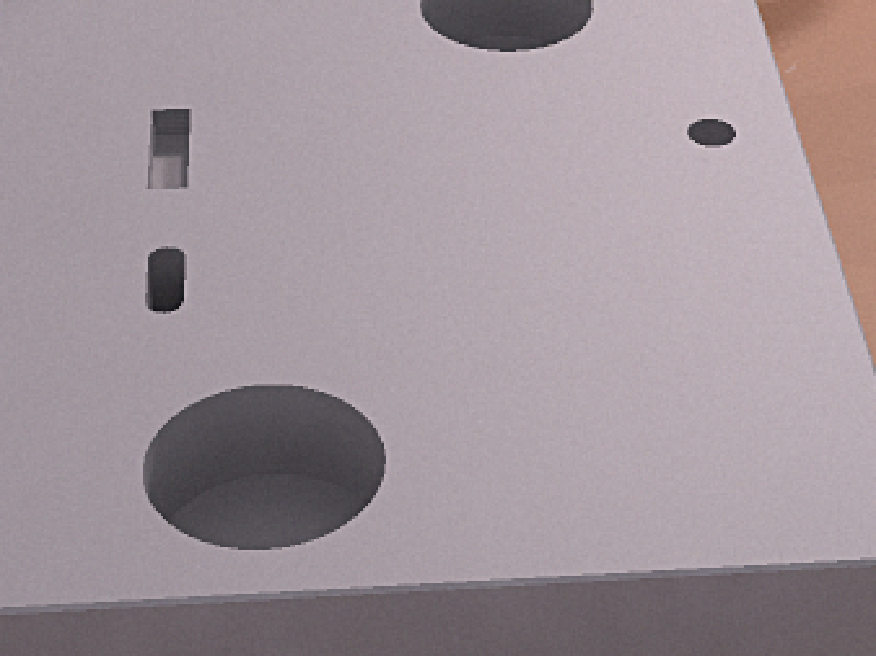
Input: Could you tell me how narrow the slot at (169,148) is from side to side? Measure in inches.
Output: 0.2
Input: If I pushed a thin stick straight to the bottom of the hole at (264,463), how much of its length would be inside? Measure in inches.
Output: 0.5
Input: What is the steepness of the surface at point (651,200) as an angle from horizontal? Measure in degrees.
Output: 0
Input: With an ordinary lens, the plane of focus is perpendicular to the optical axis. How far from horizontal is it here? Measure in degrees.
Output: 51
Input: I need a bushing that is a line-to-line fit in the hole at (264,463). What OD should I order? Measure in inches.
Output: 1.0
